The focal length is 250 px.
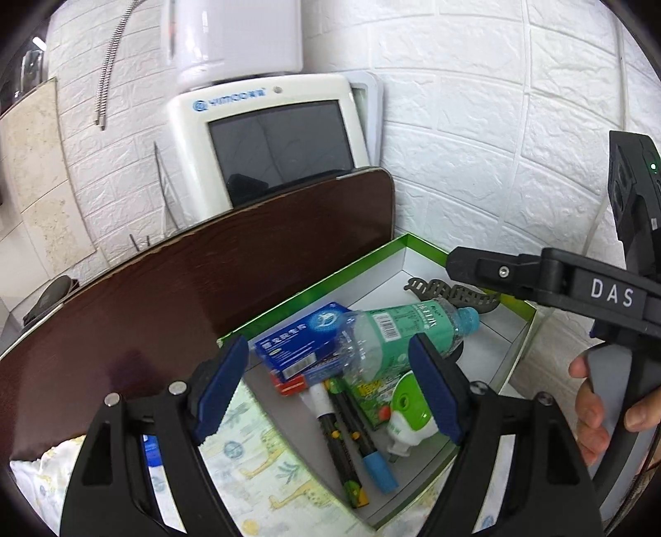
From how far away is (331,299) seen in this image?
29.3 centimetres

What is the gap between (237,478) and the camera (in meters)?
0.162

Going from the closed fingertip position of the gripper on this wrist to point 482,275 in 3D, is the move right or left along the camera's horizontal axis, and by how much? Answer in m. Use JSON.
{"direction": "right", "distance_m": 0.072}

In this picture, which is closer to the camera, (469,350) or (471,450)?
(471,450)

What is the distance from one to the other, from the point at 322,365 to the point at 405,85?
0.323 m

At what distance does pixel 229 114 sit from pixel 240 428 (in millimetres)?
301

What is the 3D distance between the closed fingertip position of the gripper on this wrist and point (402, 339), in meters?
0.082

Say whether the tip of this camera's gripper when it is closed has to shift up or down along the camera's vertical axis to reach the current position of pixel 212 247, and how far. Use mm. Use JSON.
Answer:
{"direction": "up", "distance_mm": 53}

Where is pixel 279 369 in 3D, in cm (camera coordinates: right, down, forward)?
(-4.5, 8.6, 20.5)

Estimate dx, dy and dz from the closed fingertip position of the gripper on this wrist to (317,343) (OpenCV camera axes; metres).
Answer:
(-0.013, 0.034, 0.102)

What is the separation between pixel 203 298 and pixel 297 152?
0.172m

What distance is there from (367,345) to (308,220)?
4.88 inches

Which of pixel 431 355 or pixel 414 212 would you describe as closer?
pixel 431 355

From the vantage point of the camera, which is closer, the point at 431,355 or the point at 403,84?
the point at 431,355

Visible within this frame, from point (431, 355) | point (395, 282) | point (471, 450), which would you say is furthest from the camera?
point (395, 282)

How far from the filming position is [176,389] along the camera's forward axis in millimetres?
68

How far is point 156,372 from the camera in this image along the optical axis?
0.610 ft

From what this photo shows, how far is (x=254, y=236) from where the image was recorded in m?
0.203

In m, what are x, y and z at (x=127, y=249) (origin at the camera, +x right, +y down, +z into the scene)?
(-0.568, -0.058, 0.537)

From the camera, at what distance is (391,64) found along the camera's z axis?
0.227m

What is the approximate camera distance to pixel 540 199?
179mm

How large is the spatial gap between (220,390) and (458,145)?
29.4cm

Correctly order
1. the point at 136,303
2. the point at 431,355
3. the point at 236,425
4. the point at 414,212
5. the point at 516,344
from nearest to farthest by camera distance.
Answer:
1. the point at 431,355
2. the point at 136,303
3. the point at 236,425
4. the point at 516,344
5. the point at 414,212

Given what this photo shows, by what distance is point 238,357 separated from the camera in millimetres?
98

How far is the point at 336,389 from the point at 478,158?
0.908 feet

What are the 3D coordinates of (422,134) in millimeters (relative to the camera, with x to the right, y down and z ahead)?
(107, -159, 253)

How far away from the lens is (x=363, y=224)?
0.940 feet
